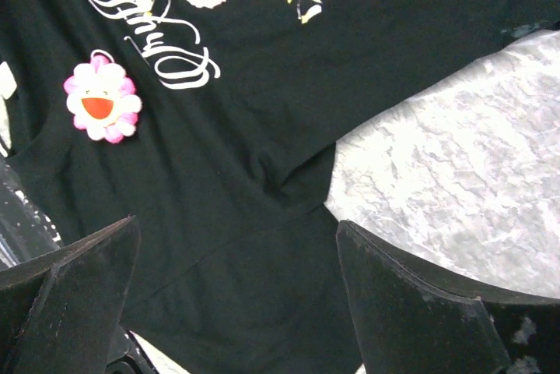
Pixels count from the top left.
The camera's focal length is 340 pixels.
### Along the gripper's pointing direction, would the small pink-red flower-shaped brooch at (104, 105) lie beyond a 80 mm advance?
Yes.

### How much further along its pointing direction must the tool tip go to reach the level of the white label at (1, 77)? Use a full sentence.
Ignoring sideways offset, the white label at (1, 77) is ahead of the fingertips along the gripper's axis by 187 mm.

### Robot, how far forward along the gripper's axis is the black garment at (219, 171) from your fingertips? Use a full sentence.
In the gripper's forward direction, the gap from the tips to the black garment at (219, 171) measures 107 mm.

### Which way should the end effector shift to line up with the black garment at (219, 171), left or right? Use a full sentence.
To line up with the black garment at (219, 171), the gripper must shift left.

### Is the white label at (1, 77) to the gripper's left or to its right? Use a full sentence.
For alignment with the white label at (1, 77), the direction of travel is left.

### Which way, and how far, should the hand shift sideways to be centered on the small pink-red flower-shaped brooch at (104, 105)? Use a full sentence.
Measured left/right from the fingertips, the small pink-red flower-shaped brooch at (104, 105) sits 112 mm left.

